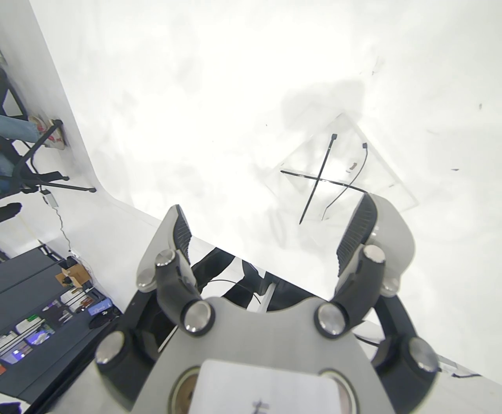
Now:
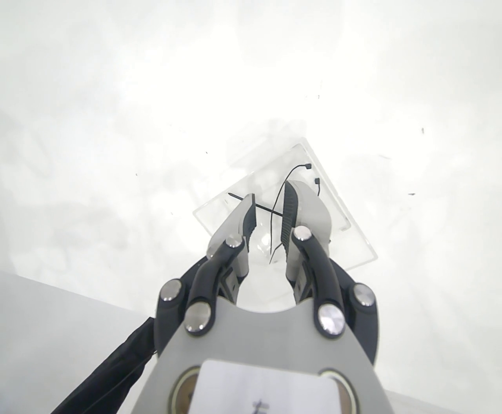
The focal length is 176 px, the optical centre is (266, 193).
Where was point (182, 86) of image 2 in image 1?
[250, 64]
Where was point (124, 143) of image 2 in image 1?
[205, 115]
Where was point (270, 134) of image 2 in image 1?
[323, 106]
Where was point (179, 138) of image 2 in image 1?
[245, 110]
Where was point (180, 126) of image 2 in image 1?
[247, 100]
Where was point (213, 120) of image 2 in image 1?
[274, 94]
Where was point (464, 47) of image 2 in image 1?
out of view
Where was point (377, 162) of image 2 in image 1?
[431, 132]
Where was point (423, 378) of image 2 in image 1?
[443, 333]
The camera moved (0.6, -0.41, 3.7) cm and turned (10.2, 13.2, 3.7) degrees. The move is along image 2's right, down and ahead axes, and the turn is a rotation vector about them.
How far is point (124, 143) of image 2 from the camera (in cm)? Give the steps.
Match in image 1: (205, 115)
Lens distortion: small
With the camera's turn undone = (205, 115) rotated by (-10.2, -13.2, -3.7) degrees = (156, 149)
Parallax in x = 156 − 124 = 32 px
Pixels from centre = 156 − 266 = -110 px
Depth = (focal length × move right − pixels from centre × move ahead) / parallax = (176 × 0.6 − (-110) × 3.7) / 32 = (105.6 − (-407)) / 32 = 512.6 / 32 = 16.0 cm
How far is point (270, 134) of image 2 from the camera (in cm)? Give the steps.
Match in image 1: (323, 106)
Lens distortion: small
With the camera's turn undone = (323, 106) rotated by (-10.2, -13.2, -3.7) degrees = (274, 143)
Parallax in y = 143 − 134 = 9 px, too small to triangulate
Depth ≈ 14.1 cm
